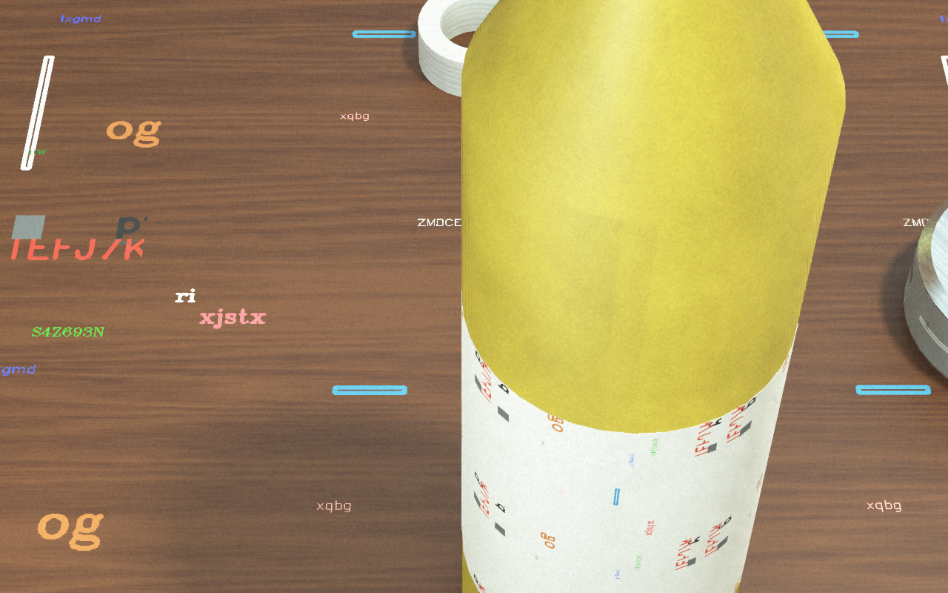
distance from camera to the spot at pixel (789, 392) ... 65.5 cm
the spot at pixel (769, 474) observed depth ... 63.3 cm
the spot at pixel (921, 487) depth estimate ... 62.9 cm
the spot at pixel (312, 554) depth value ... 61.1 cm
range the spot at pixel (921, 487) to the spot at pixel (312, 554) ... 20.9 cm
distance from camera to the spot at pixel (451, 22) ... 76.5 cm
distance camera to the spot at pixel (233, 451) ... 63.8 cm
